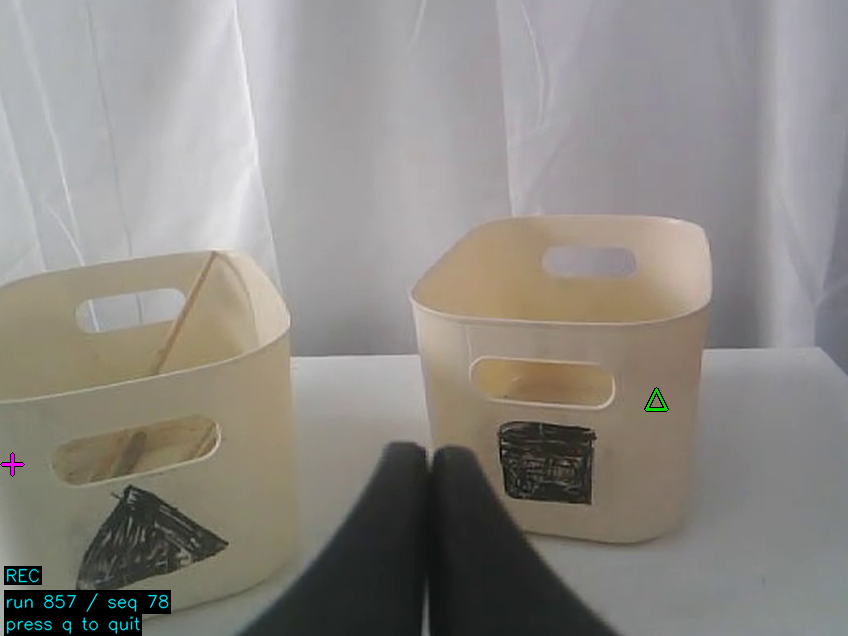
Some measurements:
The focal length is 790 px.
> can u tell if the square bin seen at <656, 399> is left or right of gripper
right
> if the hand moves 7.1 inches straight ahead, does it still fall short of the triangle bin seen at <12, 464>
yes
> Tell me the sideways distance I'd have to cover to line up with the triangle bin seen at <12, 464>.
left: 7.8 inches
